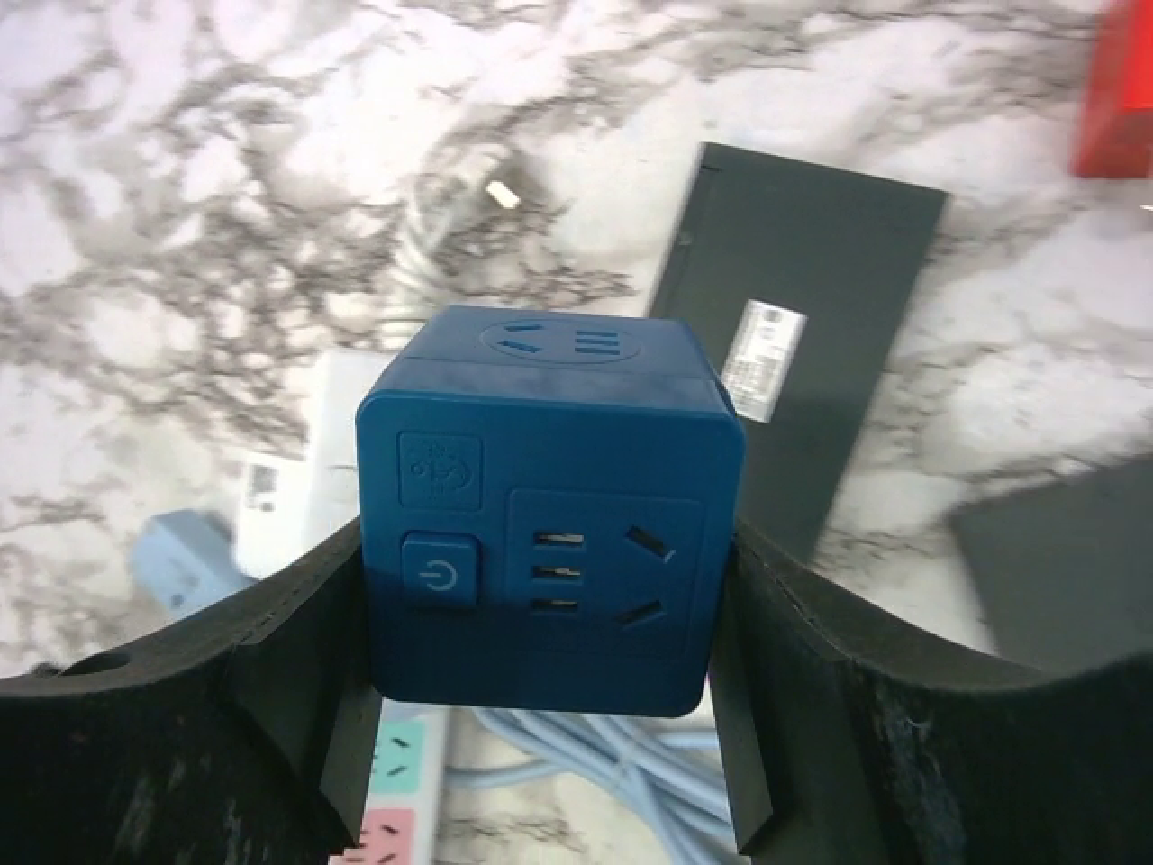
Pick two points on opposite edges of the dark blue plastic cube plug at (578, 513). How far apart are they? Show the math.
Physical span: about 5.7 cm
Opposite edges: (359, 499), (731, 523)
Apparent span = sqrt((731 - 359)^2 + (523 - 499)^2) = 373 px
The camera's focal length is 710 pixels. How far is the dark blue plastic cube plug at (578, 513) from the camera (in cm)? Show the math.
Depth = focal length * physical span / apparent span = 710 * 5.7 / 373 = 10.8 cm
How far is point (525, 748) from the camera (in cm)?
34.5
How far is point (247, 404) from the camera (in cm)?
42.2
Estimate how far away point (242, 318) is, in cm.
42.5
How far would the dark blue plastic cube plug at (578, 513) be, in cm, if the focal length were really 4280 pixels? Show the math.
Depth = focal length * physical span / apparent span = 4280 * 5.7 / 373 = 65.4 cm
